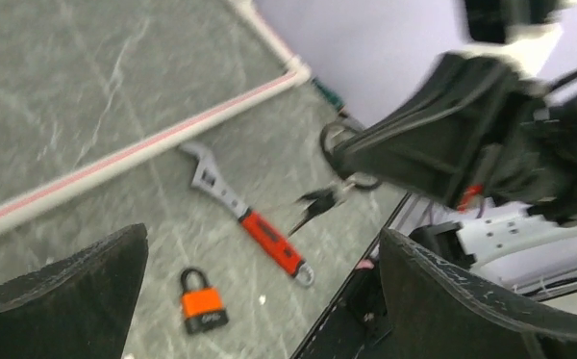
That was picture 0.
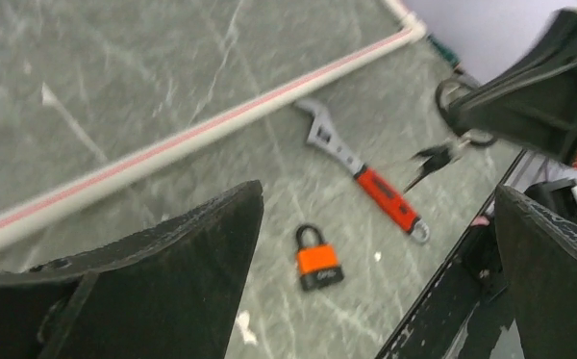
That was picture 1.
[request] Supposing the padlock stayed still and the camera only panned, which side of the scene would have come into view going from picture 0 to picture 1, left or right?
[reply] left
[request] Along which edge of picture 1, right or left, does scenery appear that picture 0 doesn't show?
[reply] left
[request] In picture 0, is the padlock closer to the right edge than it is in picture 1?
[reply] no
